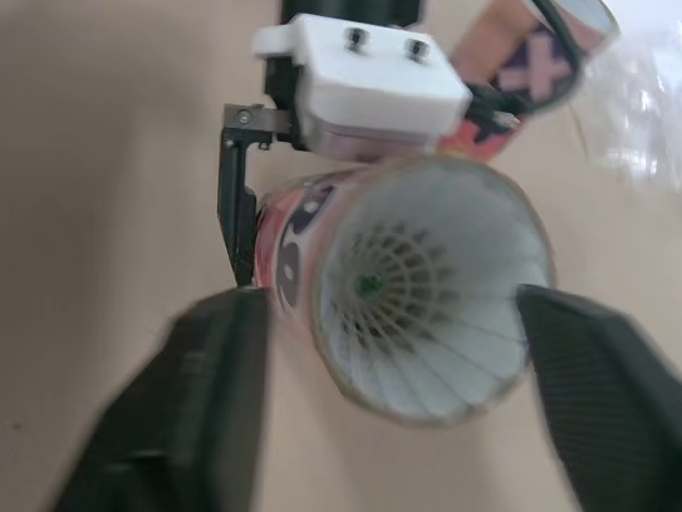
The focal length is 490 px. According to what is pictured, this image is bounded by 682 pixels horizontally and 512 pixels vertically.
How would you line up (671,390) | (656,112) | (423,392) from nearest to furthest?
(671,390) < (423,392) < (656,112)

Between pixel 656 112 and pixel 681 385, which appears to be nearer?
pixel 681 385

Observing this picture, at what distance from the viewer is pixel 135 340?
20.8cm

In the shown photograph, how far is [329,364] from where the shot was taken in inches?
4.20

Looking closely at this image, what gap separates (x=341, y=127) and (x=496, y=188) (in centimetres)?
4.7

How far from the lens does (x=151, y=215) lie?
0.244 metres

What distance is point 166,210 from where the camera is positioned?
9.81 inches

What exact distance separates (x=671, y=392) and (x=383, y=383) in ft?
0.226

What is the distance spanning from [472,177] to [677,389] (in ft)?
0.235

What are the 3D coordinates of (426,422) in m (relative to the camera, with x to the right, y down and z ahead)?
(0.020, 0.038, 0.113)

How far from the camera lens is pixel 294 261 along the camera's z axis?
127 mm

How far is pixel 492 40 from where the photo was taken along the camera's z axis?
10.69 inches

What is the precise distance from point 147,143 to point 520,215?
21.0 cm

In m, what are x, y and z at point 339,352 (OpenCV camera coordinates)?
(0.000, 0.022, 0.116)

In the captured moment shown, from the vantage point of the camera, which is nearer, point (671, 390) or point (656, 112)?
point (671, 390)

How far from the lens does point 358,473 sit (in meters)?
0.218

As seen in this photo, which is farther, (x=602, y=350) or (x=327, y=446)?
(x=327, y=446)

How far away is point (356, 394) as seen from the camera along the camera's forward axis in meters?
0.109

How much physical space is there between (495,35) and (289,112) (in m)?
0.145

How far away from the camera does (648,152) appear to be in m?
0.468

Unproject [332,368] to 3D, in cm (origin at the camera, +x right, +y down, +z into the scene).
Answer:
(-0.2, 2.4, 10.7)

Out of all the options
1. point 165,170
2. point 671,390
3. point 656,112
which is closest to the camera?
point 671,390

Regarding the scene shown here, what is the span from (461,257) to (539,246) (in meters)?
0.023
